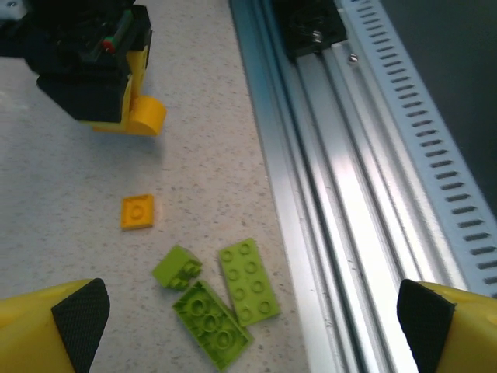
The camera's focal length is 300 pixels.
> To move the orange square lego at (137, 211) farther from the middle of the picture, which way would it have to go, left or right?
Left.
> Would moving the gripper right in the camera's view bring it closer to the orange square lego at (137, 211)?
No.
